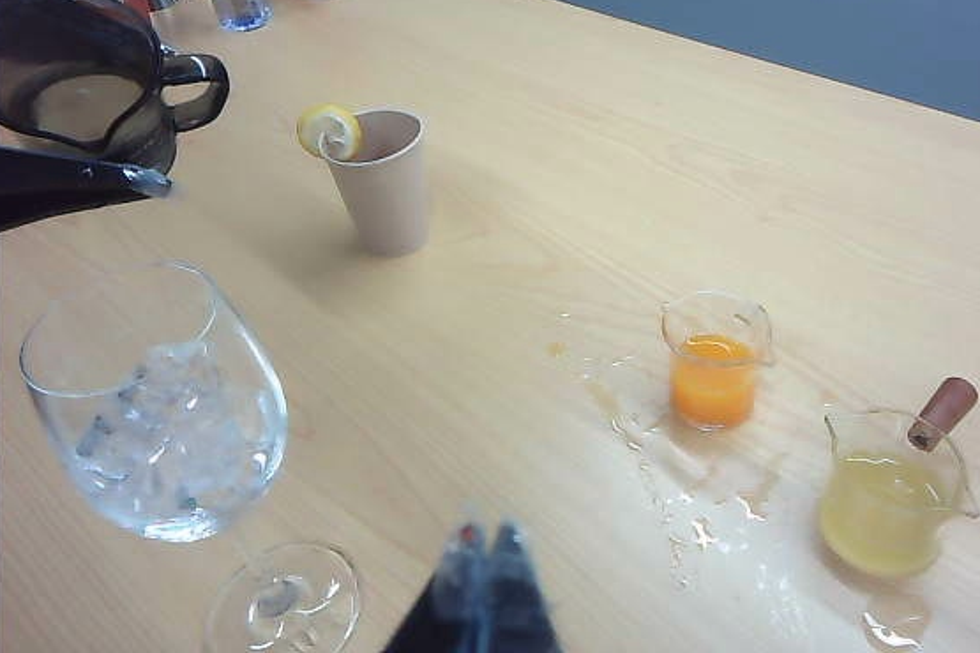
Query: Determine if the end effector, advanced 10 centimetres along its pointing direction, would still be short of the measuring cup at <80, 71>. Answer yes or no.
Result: yes
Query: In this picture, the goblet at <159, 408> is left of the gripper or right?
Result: left
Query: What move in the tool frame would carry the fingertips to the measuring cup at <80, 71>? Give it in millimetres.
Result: left 169 millimetres, then down 21 millimetres, then forward 208 millimetres
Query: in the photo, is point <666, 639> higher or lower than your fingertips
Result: lower
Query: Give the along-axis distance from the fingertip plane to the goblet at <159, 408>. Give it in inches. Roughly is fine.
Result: 6 inches
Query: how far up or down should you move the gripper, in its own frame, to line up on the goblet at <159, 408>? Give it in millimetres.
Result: down 128 millimetres
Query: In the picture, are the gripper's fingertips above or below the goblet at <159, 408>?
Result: below
